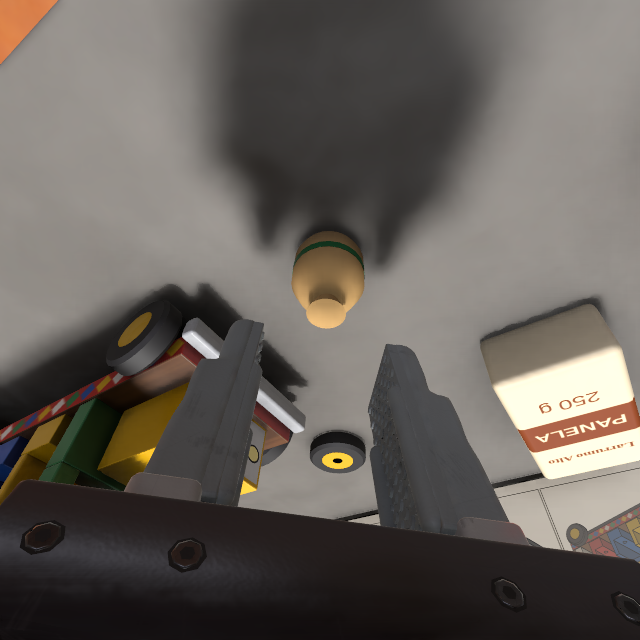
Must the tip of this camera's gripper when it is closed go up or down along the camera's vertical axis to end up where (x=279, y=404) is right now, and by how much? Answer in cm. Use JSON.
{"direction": "down", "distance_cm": 2.9}

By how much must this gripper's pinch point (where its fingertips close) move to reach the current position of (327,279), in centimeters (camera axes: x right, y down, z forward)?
(0.4, -3.3, 2.2)

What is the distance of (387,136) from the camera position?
0.17 meters

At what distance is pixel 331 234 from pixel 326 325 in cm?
4.1

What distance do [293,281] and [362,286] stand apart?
30 mm

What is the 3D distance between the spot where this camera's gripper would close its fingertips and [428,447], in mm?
60

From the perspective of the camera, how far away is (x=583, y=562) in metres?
0.07

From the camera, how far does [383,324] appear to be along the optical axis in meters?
0.23

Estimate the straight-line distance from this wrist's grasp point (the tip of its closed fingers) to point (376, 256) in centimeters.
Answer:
7.4

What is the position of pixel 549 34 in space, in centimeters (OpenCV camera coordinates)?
(7.5, -9.4, 14.2)

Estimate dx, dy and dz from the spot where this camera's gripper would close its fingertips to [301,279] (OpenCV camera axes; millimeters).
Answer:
(-7, -34, 27)

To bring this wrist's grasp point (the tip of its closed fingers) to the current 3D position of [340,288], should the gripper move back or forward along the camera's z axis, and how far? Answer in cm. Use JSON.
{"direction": "forward", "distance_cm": 2.4}

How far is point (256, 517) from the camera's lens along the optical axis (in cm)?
6.2

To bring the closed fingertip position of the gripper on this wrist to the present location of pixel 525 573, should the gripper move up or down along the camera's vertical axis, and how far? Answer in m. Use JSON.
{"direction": "down", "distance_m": 0.020}

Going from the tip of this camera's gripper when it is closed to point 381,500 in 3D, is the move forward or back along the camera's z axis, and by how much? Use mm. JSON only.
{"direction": "back", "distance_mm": 38}

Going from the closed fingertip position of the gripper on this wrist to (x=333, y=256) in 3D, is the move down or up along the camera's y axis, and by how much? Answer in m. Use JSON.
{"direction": "up", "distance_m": 0.043}

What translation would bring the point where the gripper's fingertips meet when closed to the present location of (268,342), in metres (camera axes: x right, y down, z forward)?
(-0.029, -0.004, 0.093)

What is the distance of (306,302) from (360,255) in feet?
0.11

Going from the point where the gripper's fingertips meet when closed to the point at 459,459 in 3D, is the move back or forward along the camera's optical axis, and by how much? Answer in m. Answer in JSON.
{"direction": "back", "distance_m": 0.055}

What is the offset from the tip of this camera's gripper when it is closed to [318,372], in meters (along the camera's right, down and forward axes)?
(0.000, 0.015, 0.108)
